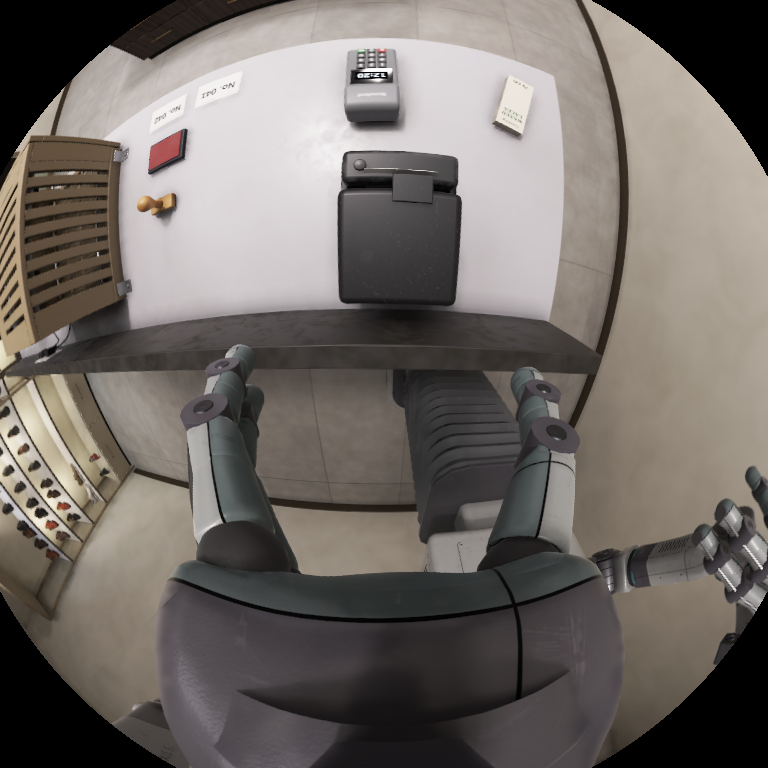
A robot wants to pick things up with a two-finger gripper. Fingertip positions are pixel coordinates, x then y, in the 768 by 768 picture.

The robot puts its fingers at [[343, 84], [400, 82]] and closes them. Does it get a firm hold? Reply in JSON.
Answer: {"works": true}

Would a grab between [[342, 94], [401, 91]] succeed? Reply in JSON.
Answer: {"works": true}

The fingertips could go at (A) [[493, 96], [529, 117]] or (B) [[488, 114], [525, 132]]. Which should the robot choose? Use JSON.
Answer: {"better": "A", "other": "off_balance"}

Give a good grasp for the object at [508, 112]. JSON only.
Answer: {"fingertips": [[493, 96], [529, 115]]}

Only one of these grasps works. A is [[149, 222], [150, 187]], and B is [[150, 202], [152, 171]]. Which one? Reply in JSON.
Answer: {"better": "A", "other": "finger_hits_object"}

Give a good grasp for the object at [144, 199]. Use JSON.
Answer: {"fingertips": [[150, 189], [151, 219]]}

